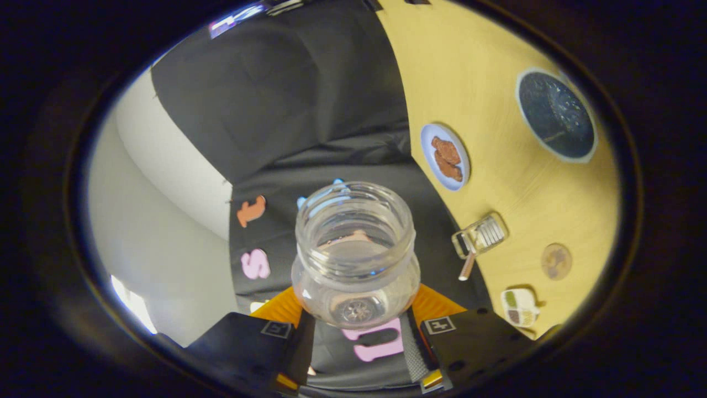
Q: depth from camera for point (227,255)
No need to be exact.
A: The camera is 267 cm from point (227,255).
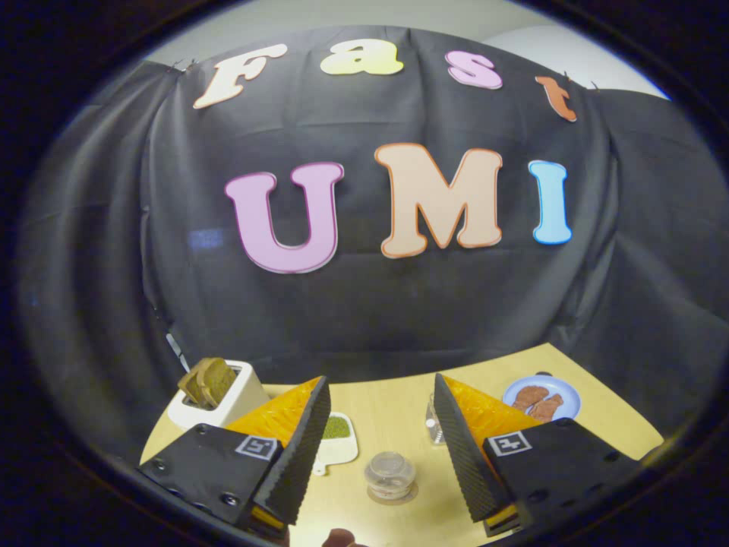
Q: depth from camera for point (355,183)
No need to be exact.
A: The camera is 57 cm from point (355,183).
